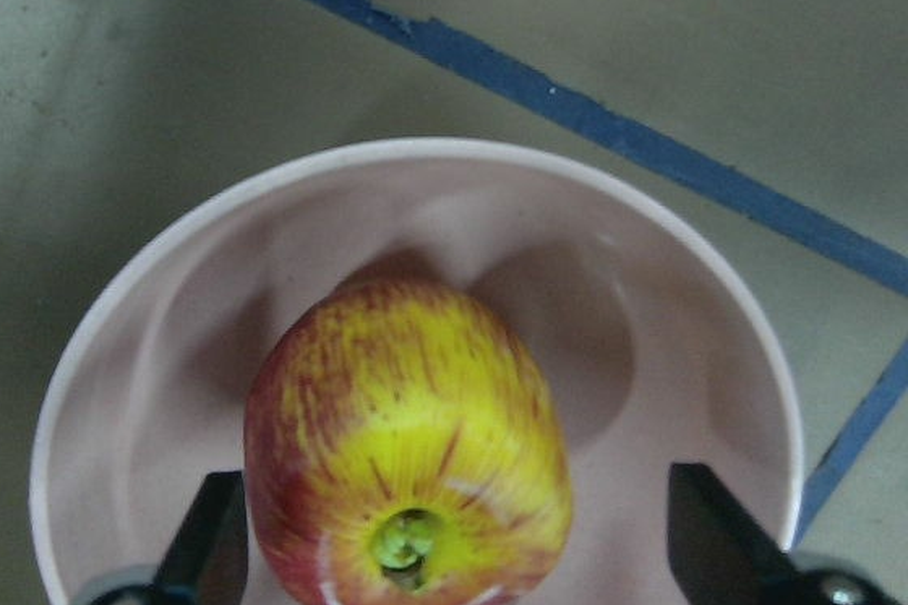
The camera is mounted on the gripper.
What two moves in the plane perpendicular to the gripper's axis would put the TCP in line with the apple located at (409, 474)? (in cm) Count right and down as positive.
Answer:
(-0.9, -1.2)
What two moves in the plane perpendicular to the gripper's axis would put the TCP in line with the bowl located at (654, 344)? (in cm) Positive means right and down.
Answer:
(5.1, -2.5)
Would the gripper still be short of the bowl located at (654, 344) after advancing 1 centimeter in the direction it points?
Answer:
Yes.
